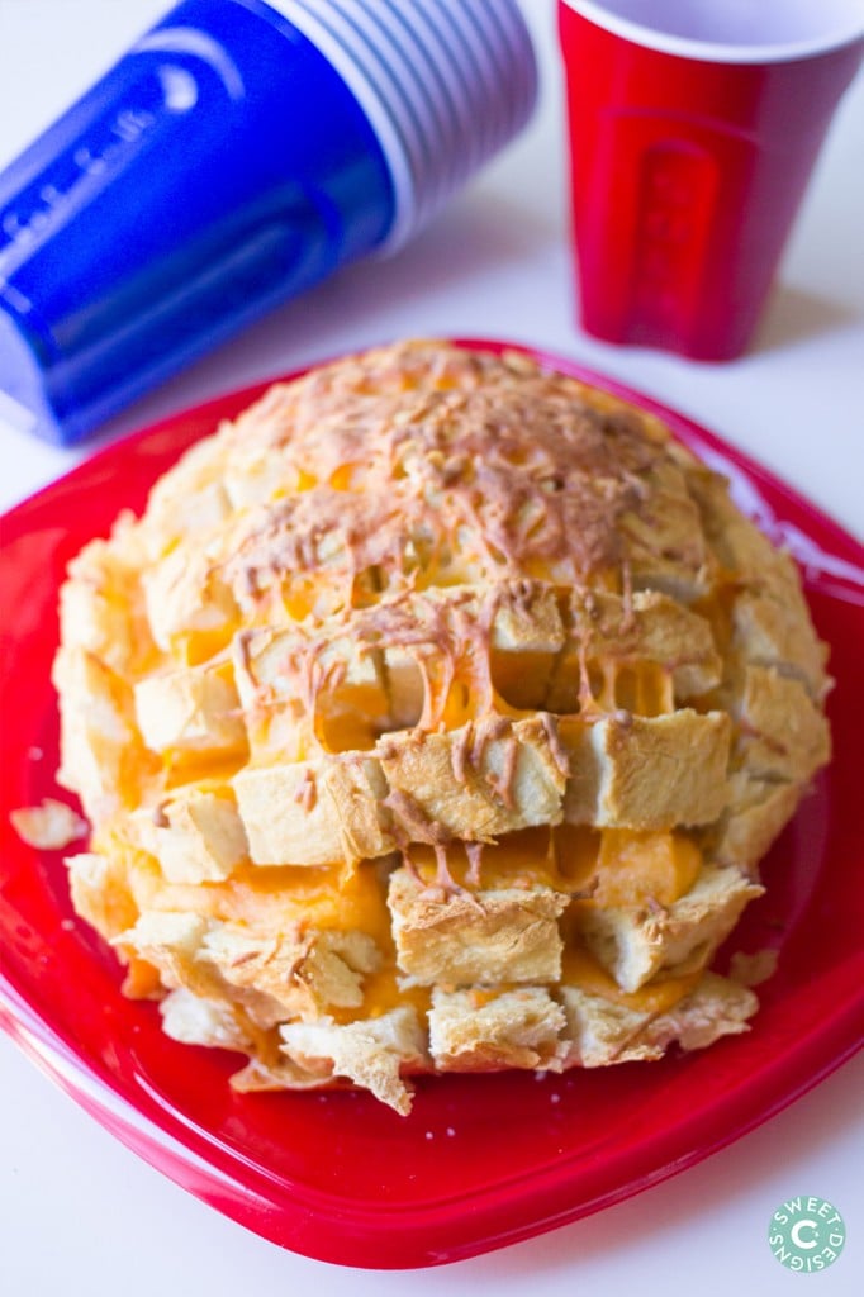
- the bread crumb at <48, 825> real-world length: 22 mm
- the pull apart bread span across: 197 mm
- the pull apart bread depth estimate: 536 mm
